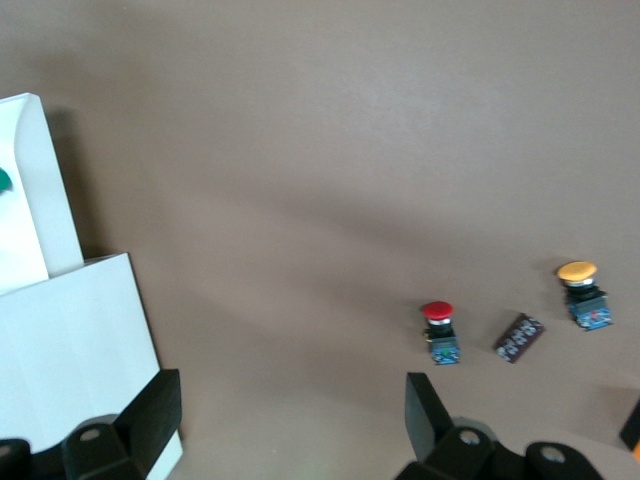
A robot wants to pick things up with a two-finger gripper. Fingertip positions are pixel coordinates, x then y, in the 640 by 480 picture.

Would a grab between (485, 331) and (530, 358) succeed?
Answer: Yes

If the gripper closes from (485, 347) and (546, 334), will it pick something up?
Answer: Yes

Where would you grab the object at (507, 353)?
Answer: [[493, 323], [542, 346]]

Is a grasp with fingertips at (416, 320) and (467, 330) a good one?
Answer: Yes

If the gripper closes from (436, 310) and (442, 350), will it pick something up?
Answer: No

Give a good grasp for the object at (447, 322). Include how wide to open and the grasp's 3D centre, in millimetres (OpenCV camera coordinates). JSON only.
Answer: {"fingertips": [[417, 333], [462, 328]], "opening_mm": 59, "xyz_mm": [158, 120, 521]}

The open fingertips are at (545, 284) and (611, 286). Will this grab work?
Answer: Yes

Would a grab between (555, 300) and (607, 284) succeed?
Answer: Yes

